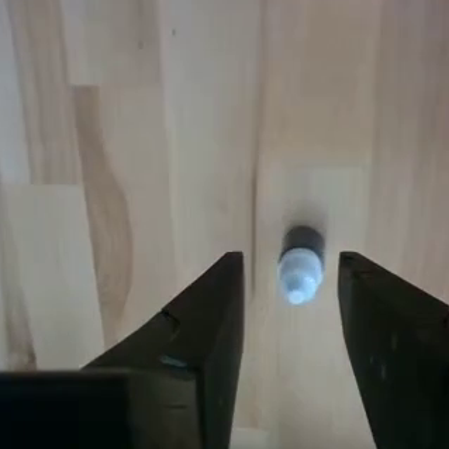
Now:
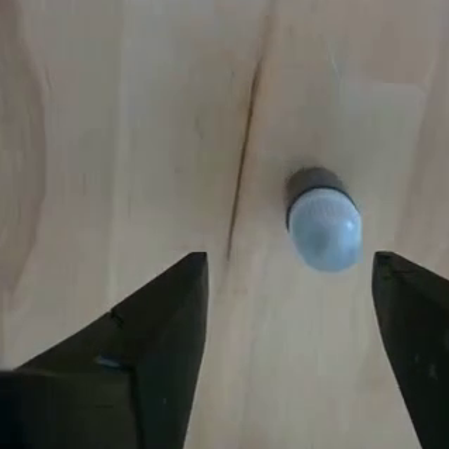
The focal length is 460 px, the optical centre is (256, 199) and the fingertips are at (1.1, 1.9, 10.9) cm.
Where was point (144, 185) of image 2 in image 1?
[193, 249]
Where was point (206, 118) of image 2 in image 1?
[226, 200]
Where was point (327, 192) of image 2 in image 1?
[300, 252]
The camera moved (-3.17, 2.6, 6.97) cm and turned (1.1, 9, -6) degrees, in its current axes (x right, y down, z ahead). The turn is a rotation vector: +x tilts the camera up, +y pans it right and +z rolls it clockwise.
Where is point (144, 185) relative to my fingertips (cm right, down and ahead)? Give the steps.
Same point in image 1: (193, 249)
Lens distortion: small
Corrected for the turn = (193, 249) rotated by (-1.1, -9, 6) degrees = (111, 249)
Parallax in y = 249 − 185 = 64 px
Pixels from centre = 249 − 199 = 50 px
Depth = (focal length × move down − pixels from centre × move ahead) / parallax = (460 × 2.6 − 50 × 6.97) / 64 = (1196 − 348.5) / 64 = 847.5 / 64 = 13.2 cm
Right of the camera = (x − centre x) × depth / focal length = (144 − 256) × 13.2 / 460 = -3.2 cm
Down from the camera = (y − centre y) × depth / focal length = (185 − 199) × 13.2 / 460 = -0.4 cm
Offset = (right, down, depth) − fingertips = (-3.2, -0.4, 13.2) − (1.1, 1.9, 10.9) = (-4.3, -2.3, 2.3) cm
Between the fingers? no
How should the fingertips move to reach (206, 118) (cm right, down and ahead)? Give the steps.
Same point in image 1: (226, 200)
Lens distortion: small
Corrected for the turn = (226, 200) rotated by (-1.1, -9, 6) degrees = (152, 202)
Parallax in y = 202 − 118 = 84 px
Pixels from centre = 202 − 199 = 3 px
Depth = (focal length × move down − pixels from centre × move ahead) / parallax = (460 × 2.6 − 3 × 6.97) / 84 = (1196 − 20.91) / 84 = 1175.09 / 84 = 14.0 cm
Right of the camera = (x − centre x) × depth / focal length = (206 − 256) × 14.0 / 460 = -1.5 cm
Down from the camera = (y − centre y) × depth / focal length = (118 − 199) × 14.0 / 460 = -2.5 cm
Offset = (right, down, depth) − fingertips = (-1.5, -2.5, 14.0) − (1.1, 1.9, 10.9) = (-2.6, -4.4, 3.1) cm
Between the fingers? no
